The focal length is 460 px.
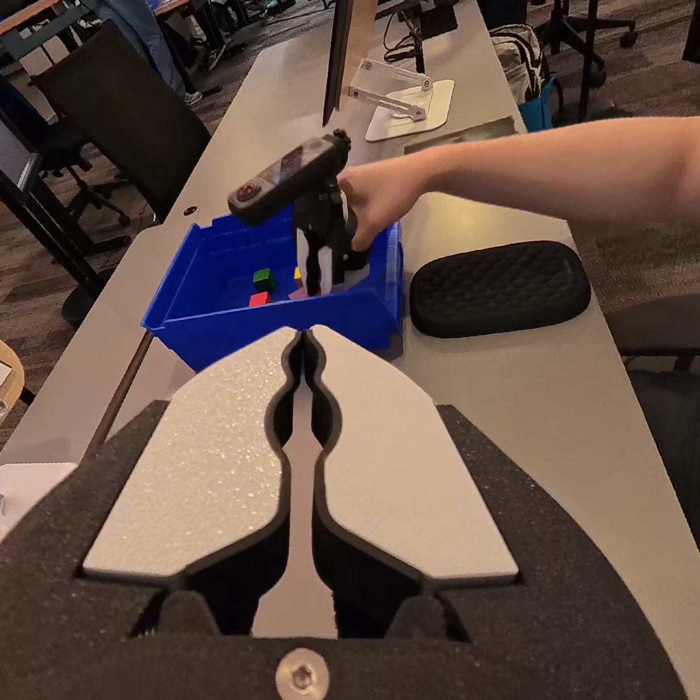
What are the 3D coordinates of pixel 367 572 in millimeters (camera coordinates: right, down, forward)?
(2, 34, 68)

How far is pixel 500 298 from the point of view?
1.672 ft

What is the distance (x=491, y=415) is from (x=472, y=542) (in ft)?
1.269

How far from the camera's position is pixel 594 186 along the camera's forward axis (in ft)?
1.416

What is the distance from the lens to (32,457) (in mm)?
563

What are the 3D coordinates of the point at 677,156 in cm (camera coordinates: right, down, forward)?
(27.4, -16.2, 41.7)

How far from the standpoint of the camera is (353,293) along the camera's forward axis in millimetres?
456

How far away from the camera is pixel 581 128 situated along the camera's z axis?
1.416ft

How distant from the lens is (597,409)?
0.419m

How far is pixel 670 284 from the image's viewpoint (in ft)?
4.586

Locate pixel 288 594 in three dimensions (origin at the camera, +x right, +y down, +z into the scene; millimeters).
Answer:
(-53, 205, 373)

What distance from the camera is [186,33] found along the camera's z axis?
473.2cm

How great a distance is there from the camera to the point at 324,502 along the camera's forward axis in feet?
0.241
